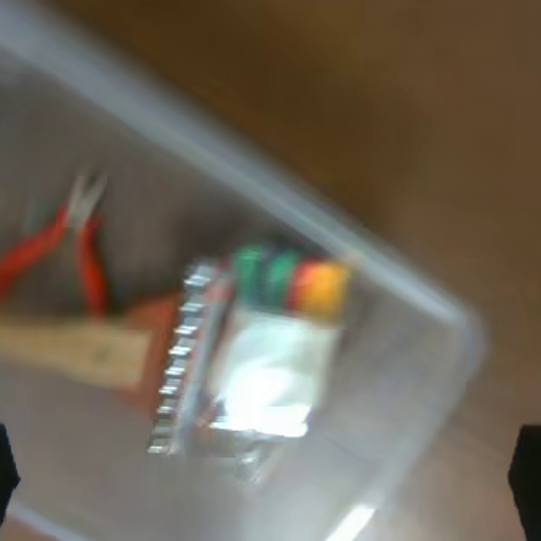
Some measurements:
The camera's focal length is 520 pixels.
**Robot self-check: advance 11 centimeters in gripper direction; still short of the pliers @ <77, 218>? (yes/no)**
Yes

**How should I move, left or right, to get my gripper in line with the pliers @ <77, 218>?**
left

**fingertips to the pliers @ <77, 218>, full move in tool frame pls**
Left by 11.3 centimeters / down by 4.1 centimeters / forward by 23.2 centimeters

